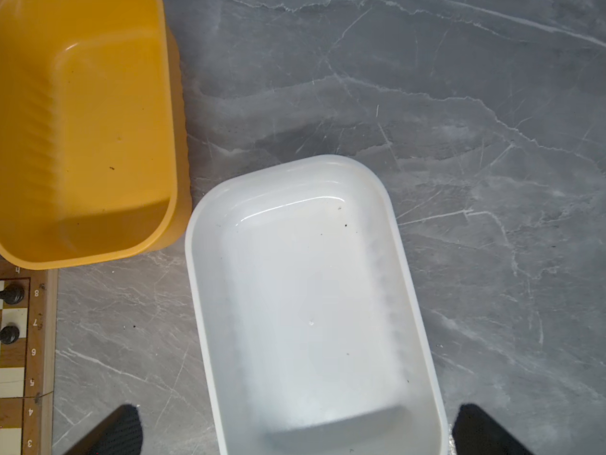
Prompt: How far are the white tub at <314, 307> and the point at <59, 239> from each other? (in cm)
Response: about 25.6 cm

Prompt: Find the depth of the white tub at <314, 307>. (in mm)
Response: about 303 mm

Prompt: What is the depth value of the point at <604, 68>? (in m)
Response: about 0.325 m

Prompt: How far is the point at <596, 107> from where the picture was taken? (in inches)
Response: about 12.6 in

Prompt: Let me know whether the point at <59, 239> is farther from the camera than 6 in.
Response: yes

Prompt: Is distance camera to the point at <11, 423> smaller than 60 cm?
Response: yes

